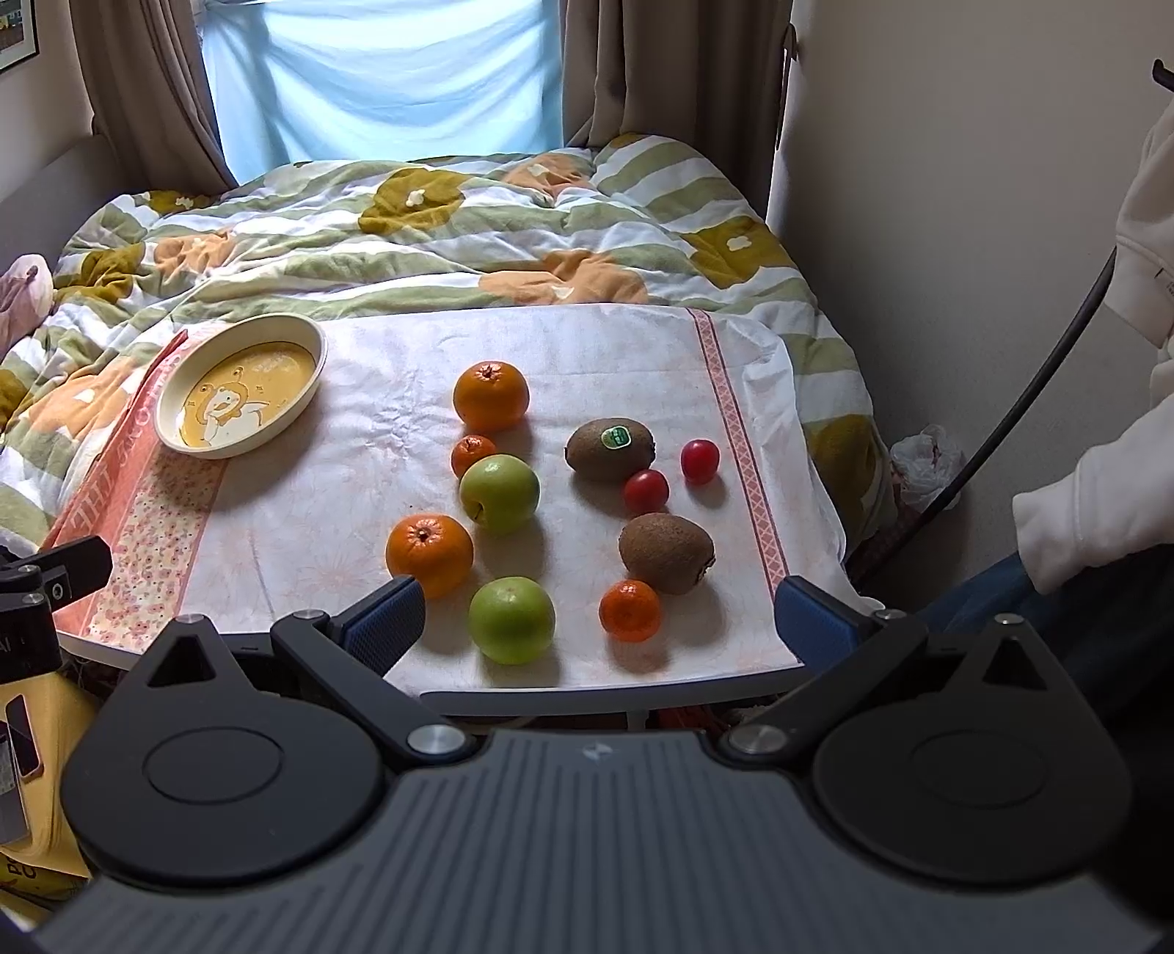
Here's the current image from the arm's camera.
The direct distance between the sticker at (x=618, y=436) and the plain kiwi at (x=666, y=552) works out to 10.1 centimeters.
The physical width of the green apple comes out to 5.3 centimeters.
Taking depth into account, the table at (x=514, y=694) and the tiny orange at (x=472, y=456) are 17.8 centimeters apart.
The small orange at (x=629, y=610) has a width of 3.9 centimeters.
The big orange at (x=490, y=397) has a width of 6.1 centimeters.
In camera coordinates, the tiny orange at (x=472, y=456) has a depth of 39.6 centimeters.
